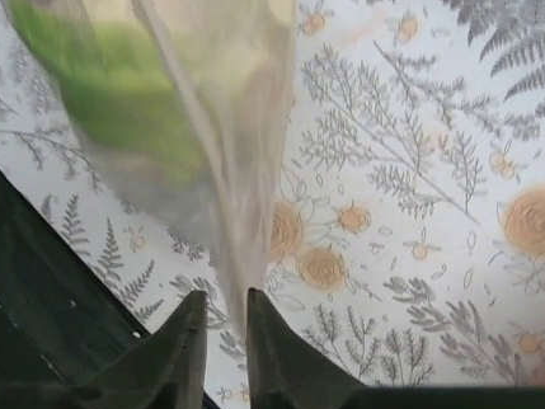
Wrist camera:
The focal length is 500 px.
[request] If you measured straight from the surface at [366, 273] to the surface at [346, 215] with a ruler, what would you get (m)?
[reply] 0.041 metres.
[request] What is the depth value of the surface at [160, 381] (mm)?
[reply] 78 millimetres.
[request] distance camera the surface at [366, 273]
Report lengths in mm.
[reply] 332 millimetres.
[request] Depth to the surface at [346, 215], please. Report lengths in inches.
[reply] 13.2 inches.
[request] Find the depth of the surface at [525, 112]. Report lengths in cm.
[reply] 33.9 centimetres.
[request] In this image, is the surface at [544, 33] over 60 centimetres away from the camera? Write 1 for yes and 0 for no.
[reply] 0
